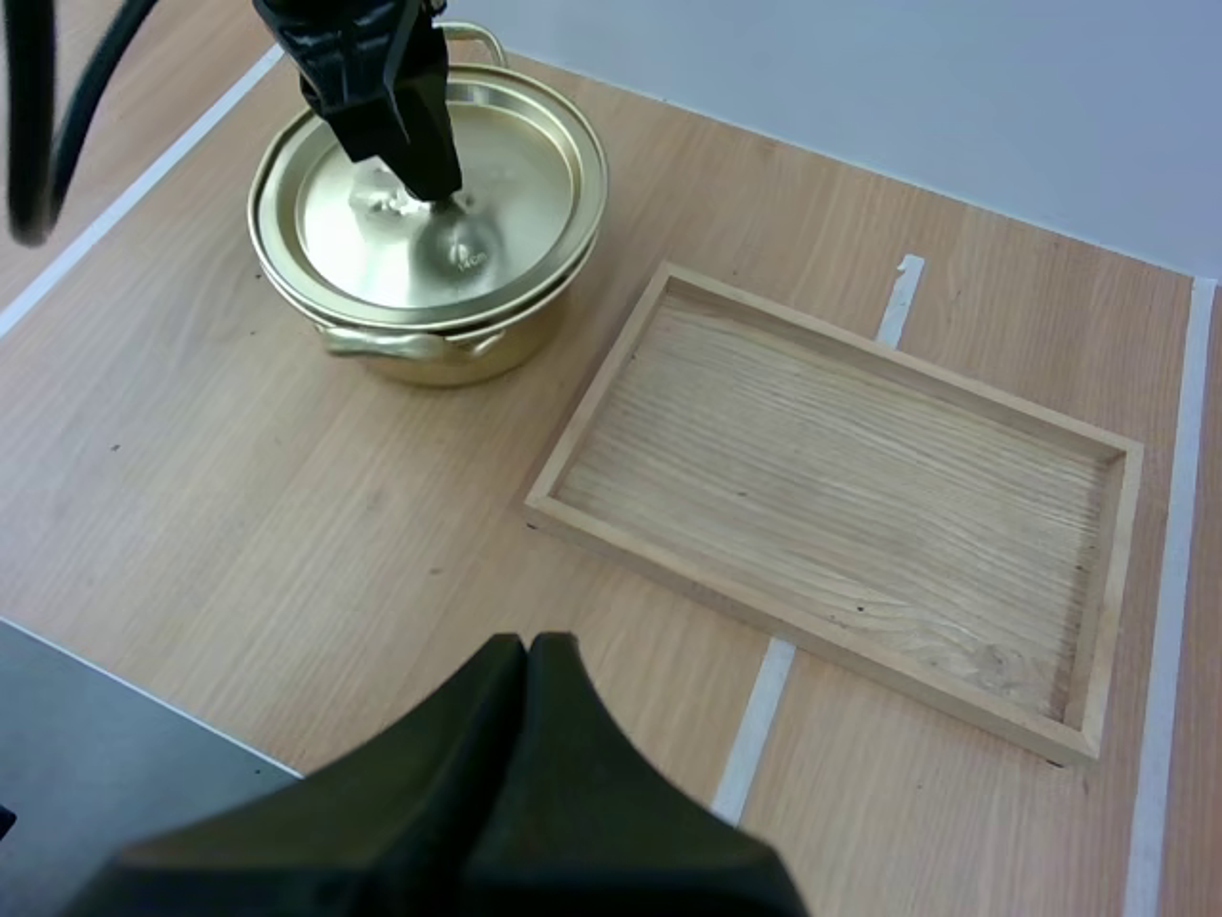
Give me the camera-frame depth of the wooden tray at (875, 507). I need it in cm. About 35.8 cm.
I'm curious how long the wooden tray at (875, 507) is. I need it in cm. About 25.9 cm.
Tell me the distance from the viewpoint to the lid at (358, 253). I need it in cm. About 33.6 cm.
